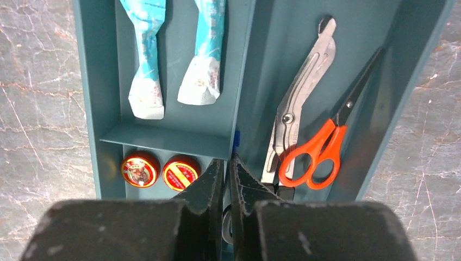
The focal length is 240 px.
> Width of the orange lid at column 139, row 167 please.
about 2.4 centimeters
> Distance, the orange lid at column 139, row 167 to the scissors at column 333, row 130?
about 12.5 centimeters
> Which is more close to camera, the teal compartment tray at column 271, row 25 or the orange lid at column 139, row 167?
the teal compartment tray
